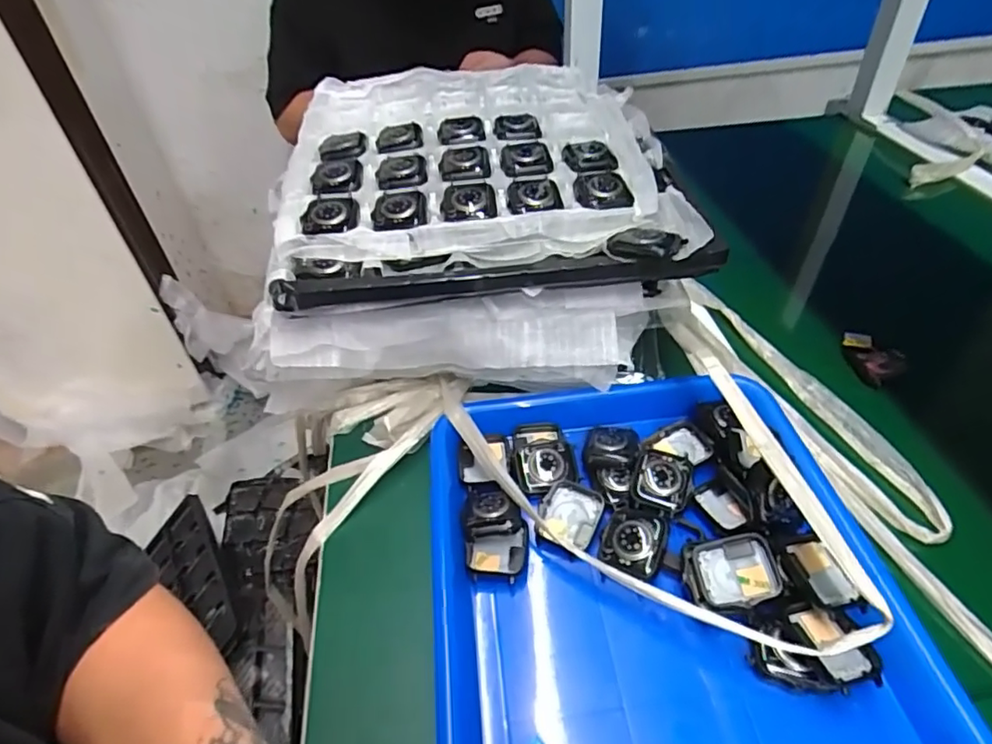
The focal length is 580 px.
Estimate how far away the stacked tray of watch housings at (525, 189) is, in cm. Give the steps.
Endpoints: (267, 287), (728, 247)
Real size: about 39.3 cm
Size in pixels = sqrt((728 - 267)^2 + (287 - 247)^2) = 463 px
Distance from the camera = focal length * real size / size in pixels = 580 * 39.3 / 463 = 49.2 cm
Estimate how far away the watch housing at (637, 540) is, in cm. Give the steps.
Endpoints: (649, 511), (629, 574)
Real size: about 4.0 cm
Size in pixels = sqrt((649 - 629)^2 + (574 - 511)^2) = 66 px
Distance from the camera = focal length * real size / size in pixels = 580 * 4.0 / 66 = 35.2 cm
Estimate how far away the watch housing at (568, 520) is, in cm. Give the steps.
Endpoints: (543, 498), (598, 525)
Real size: about 4.0 cm
Size in pixels = sqrt((598 - 543)^2 + (525 - 498)^2) = 61 px
Distance from the camera = focal length * real size / size in pixels = 580 * 4.0 / 61 = 38.0 cm
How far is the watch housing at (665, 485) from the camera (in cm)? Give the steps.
Endpoints: (634, 473), (690, 490)
Real size: about 3.8 cm
Size in pixels = sqrt((690 - 634)^2 + (490 - 473)^2) = 59 px
Distance from the camera = focal length * real size / size in pixels = 580 * 3.8 / 59 = 37.4 cm
